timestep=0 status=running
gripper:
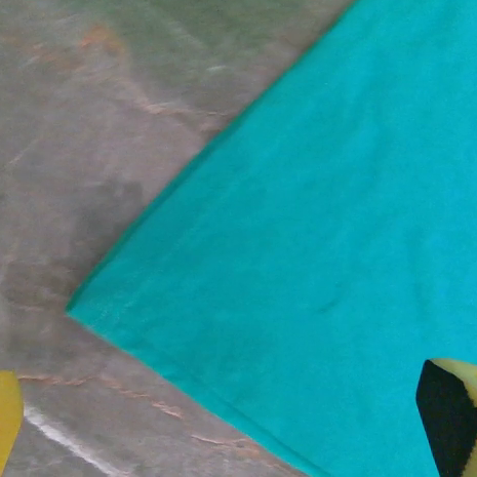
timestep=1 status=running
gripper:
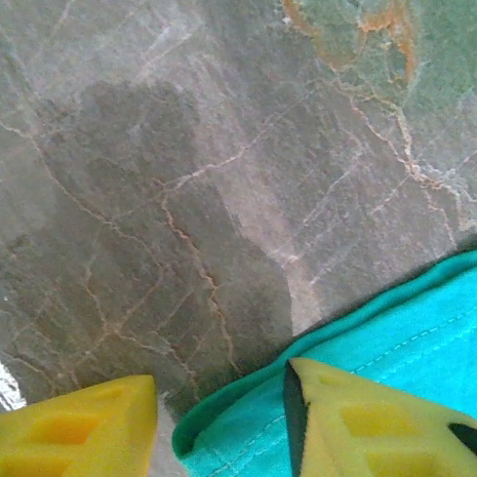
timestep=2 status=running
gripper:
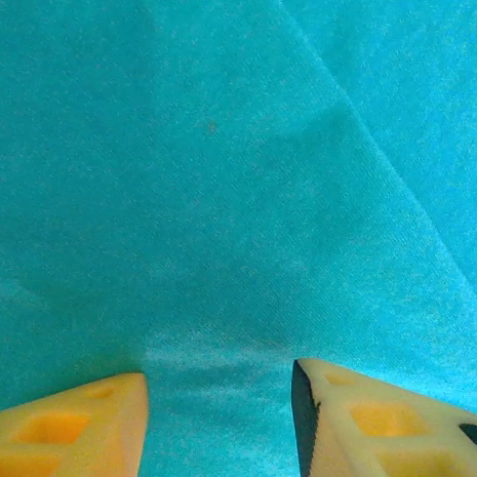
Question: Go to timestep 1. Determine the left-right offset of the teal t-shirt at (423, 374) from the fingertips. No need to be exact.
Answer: right 0.06 m

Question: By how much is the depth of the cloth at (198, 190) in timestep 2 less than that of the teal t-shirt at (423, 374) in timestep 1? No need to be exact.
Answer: 0.03 m

